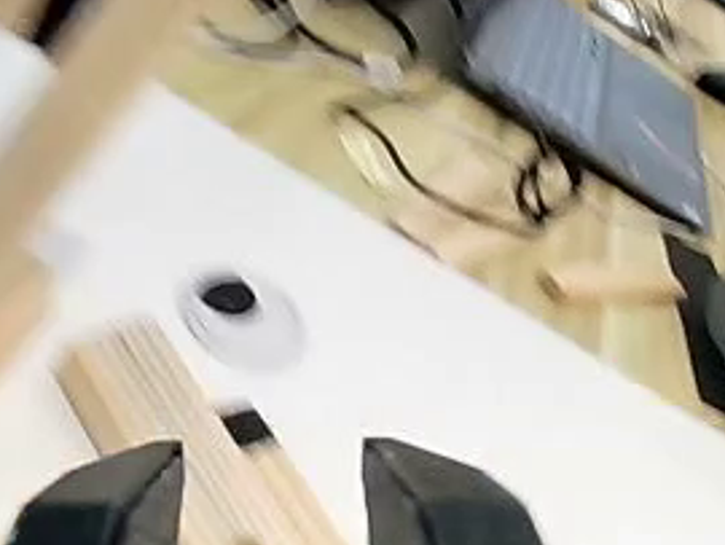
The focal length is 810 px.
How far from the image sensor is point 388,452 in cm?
9.1

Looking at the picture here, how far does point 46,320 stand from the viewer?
27.9 centimetres

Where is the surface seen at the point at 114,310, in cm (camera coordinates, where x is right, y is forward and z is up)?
(-9.3, 30.0, -1.4)

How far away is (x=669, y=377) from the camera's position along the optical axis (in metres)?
0.494

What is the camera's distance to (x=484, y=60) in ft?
2.180

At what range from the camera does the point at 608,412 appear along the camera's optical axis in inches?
16.52

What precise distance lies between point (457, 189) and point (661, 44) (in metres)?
0.668

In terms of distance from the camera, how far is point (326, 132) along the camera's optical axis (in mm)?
497

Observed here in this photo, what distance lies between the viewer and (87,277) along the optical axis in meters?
0.304

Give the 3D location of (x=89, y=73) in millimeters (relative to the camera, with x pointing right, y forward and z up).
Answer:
(-59, 181, 43)

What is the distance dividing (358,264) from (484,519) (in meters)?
0.329

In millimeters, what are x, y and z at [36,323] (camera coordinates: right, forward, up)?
(-114, 275, -17)

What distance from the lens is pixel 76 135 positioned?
18.8 centimetres

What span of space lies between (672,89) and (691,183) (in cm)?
22.6

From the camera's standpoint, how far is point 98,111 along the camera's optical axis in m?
0.186

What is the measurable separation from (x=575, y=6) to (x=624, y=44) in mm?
69

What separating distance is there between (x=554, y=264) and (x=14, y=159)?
15.15 inches
